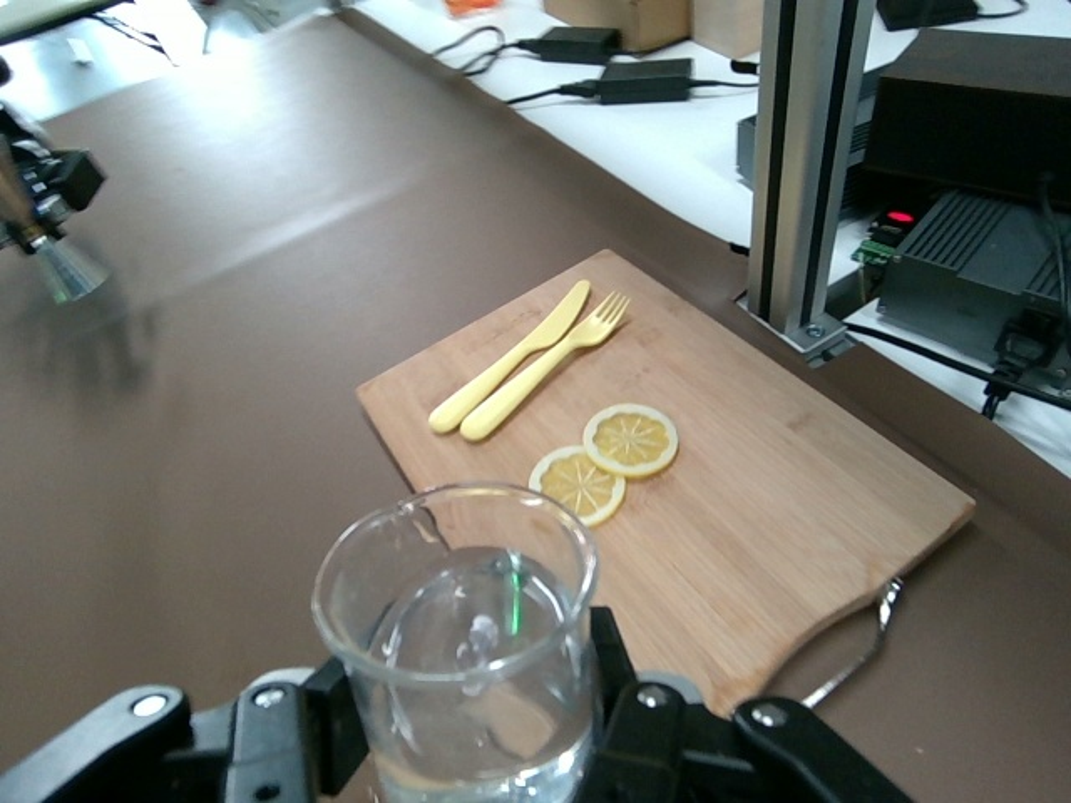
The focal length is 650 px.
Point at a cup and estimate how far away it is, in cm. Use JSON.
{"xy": [452, 598], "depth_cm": 15.6}
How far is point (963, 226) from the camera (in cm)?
42.8
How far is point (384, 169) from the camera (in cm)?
76.1
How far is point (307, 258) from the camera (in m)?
0.66
